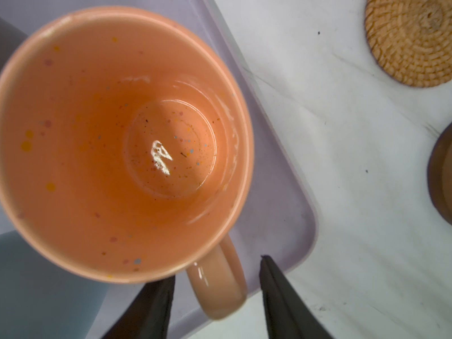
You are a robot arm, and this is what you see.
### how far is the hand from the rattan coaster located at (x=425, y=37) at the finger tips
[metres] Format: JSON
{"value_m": 0.243}

